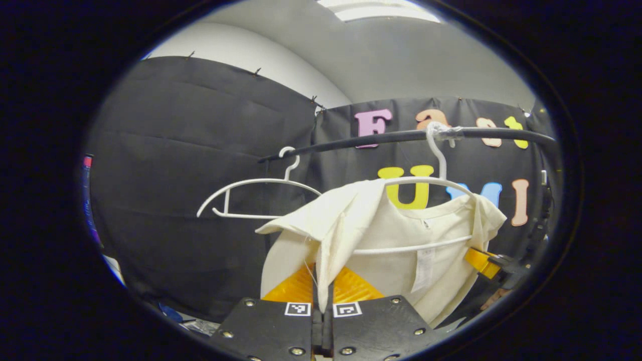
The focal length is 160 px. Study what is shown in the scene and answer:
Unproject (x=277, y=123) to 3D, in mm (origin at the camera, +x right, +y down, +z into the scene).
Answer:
(-306, -471, 1006)

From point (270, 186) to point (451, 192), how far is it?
0.984m

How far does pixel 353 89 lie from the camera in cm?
224.1

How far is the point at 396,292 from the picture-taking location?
0.163 m

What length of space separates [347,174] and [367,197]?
852 millimetres

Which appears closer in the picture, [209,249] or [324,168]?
[209,249]

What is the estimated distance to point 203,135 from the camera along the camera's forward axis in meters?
0.631

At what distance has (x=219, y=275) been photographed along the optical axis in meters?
0.598

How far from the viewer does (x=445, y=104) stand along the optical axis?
0.700 meters

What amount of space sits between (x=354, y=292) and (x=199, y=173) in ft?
2.697

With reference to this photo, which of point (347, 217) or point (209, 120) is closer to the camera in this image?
point (347, 217)

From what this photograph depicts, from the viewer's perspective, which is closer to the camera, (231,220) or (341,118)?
(231,220)

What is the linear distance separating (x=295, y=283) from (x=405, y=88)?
294.8cm

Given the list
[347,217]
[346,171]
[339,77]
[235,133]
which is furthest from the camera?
[339,77]

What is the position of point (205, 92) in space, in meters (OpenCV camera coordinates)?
(-0.693, -0.618, 0.610)

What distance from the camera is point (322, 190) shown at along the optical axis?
3.373ft

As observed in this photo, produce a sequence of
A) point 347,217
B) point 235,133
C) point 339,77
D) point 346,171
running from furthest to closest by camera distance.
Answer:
point 339,77 > point 346,171 > point 235,133 > point 347,217

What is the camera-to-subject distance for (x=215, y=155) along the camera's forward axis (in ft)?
2.242

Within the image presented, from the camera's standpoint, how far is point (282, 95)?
1.067m

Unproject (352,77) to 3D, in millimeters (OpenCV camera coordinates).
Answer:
(483, -1867, 1962)

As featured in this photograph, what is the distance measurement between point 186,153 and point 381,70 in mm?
2587

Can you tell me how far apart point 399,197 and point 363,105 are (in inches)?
34.21

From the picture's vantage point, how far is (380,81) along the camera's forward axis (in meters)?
1.909
